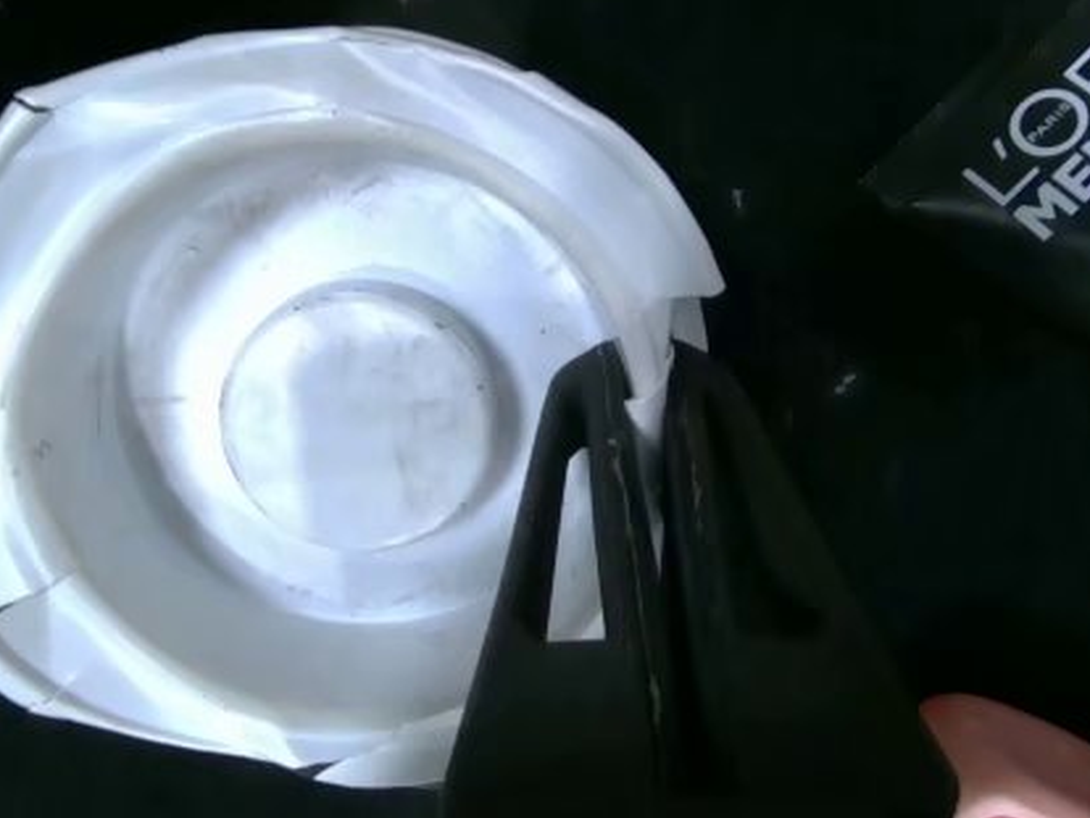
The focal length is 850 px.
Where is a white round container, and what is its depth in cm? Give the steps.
Position in the image: (298, 235)
Endpoints: (206, 749), (376, 32)
Size in pixels = √((376 − 206)² + (749 − 32)²) = 737 px
Actual size ≈ 10.0 cm
Depth = focal length × actual size / size in pixels = 850 × 10.0 / 737 = 11.5 cm
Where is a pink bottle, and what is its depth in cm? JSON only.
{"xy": [1051, 800], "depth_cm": 13.6}
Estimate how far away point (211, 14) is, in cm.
11.6
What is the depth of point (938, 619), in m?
0.16
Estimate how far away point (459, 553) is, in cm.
12.5
